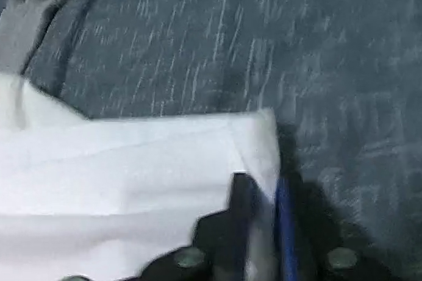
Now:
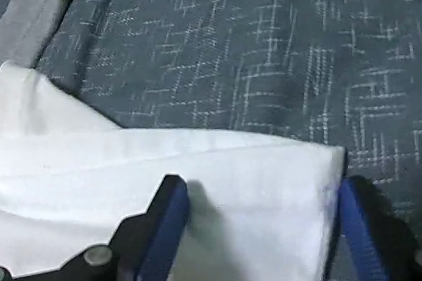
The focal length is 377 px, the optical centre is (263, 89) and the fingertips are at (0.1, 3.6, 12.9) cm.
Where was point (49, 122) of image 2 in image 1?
[31, 120]
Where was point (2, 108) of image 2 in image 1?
out of view
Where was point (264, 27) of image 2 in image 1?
[213, 25]
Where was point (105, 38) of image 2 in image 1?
[81, 46]
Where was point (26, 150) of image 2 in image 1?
[11, 145]
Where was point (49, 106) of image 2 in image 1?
[32, 106]
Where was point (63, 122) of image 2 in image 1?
[44, 119]
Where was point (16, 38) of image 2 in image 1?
[4, 51]
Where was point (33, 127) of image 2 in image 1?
[18, 125]
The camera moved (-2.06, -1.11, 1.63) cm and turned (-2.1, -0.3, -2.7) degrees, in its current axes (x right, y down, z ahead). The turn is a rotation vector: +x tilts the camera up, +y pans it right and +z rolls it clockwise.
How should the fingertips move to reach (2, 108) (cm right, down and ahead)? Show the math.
Same point in image 1: out of view, so can't triangulate
Depth by eye ≈ 15.8 cm
Right of the camera ≈ -13.2 cm
Down from the camera ≈ 1.0 cm
Offset = (right, down, depth) - fingertips = (-13.2, 1.0, 15.8) - (0.1, 3.6, 12.9) = (-13.3, -2.6, 2.9) cm
Is that point where the fingertips would close? no
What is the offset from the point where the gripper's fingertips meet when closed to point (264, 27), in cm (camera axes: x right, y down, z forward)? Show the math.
Same point in image 1: (213, 25)
Lens distortion: small
Corrected for the turn = (213, 25) rotated by (2.1, 0.3, 2.7) degrees = (218, 8)
Shift in x = 218 - 264 = -46 px
Pixels from centre = 218 - 263 = -45 px
Depth = (focal length · move right - pixels from centre · move ahead) / shift = (377 · (-2.06) - (-45) · 1.63) / (-46) = (-776.62 - (-73.35)) / (-46) = -703.27 / (-46) = 15.3 cm
Right of the camera = (x - centre x) · depth / focal length = (264 - 263) · 15.3 / 377 = 0.0 cm
Down from the camera = (y - centre y) · depth / focal length = (27 - 89) · 15.3 / 377 = -2.5 cm
Offset = (right, down, depth) - fingertips = (0.0, -2.5, 15.3) - (0.1, 3.6, 12.9) = (-0.1, -6.1, 2.4) cm
Is that point where the fingertips would close? no
